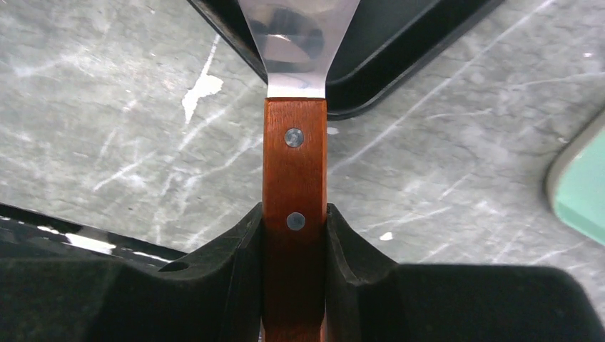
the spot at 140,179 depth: 202 mm
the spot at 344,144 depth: 207 mm
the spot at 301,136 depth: 121 mm
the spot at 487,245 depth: 273 mm
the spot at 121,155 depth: 192 mm
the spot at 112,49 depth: 163 mm
